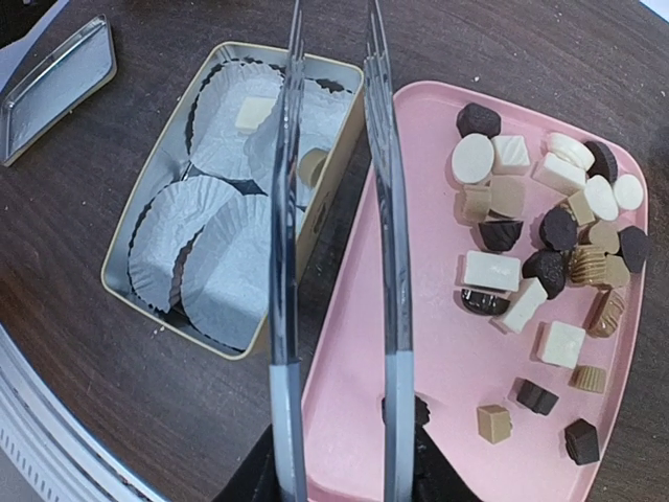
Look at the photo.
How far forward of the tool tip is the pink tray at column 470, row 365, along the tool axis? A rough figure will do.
10 centimeters

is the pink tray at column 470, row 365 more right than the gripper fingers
yes

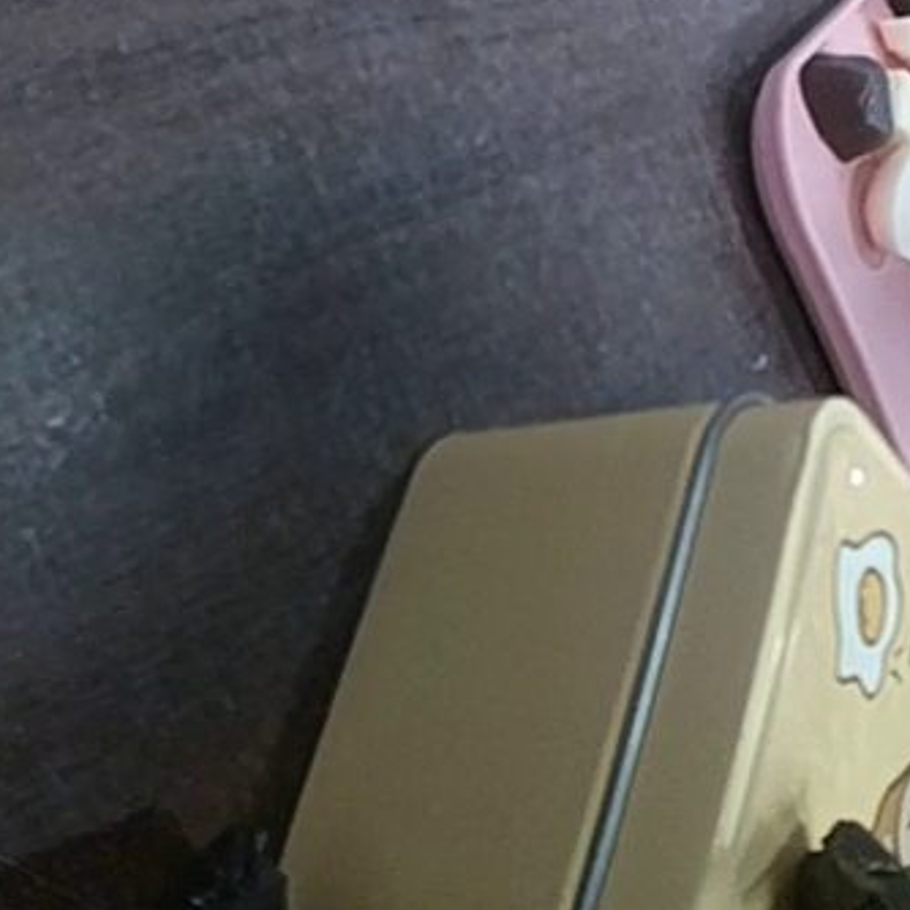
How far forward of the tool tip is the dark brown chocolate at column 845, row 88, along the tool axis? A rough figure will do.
18 centimeters

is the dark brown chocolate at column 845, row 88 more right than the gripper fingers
yes

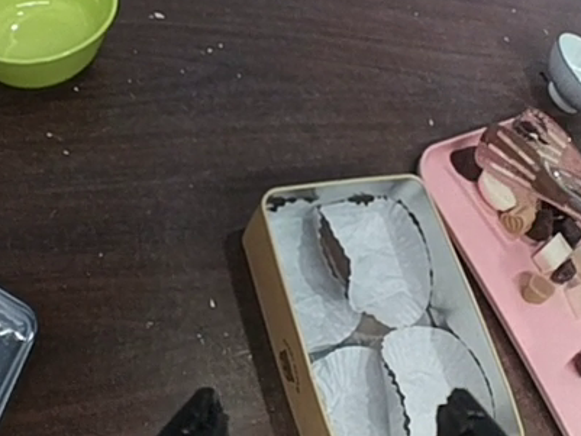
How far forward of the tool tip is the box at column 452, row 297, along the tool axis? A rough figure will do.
17 centimeters

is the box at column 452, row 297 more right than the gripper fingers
yes

